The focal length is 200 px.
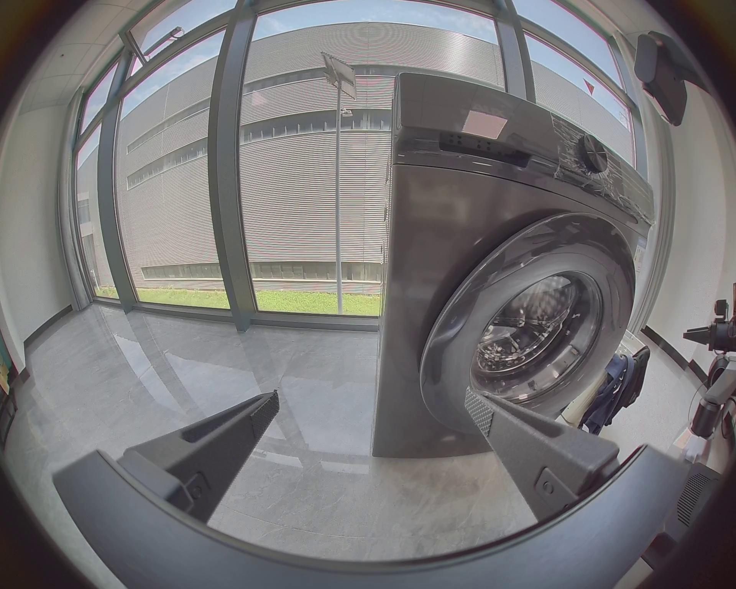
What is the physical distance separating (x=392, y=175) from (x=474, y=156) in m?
0.10

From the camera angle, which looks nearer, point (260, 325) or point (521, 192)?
point (521, 192)

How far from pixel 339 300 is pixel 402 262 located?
0.93 m

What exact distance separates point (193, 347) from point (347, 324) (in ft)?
3.04

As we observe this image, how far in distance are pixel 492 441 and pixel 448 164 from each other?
0.824 ft

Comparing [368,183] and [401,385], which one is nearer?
[401,385]

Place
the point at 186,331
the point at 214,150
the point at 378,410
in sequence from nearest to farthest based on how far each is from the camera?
the point at 378,410 → the point at 214,150 → the point at 186,331

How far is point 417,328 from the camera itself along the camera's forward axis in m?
0.29

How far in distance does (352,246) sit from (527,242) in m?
0.88

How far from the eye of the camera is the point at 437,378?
29.0cm

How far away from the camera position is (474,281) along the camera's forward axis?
0.713ft

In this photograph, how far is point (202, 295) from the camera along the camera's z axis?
116.3 cm

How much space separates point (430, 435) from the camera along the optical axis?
1.378ft

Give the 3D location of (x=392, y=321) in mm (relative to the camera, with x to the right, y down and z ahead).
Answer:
(36, 39, 287)

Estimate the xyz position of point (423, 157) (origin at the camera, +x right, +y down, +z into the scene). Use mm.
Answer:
(63, -155, 193)

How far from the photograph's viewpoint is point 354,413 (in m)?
0.66

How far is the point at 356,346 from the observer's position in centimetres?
100.6

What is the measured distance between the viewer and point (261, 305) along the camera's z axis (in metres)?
1.19

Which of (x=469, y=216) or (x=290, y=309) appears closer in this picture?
(x=469, y=216)

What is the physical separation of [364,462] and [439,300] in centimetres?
55.8

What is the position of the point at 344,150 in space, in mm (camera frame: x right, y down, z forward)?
(-106, -672, 804)

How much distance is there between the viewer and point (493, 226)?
219 millimetres

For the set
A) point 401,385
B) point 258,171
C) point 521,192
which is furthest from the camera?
point 258,171
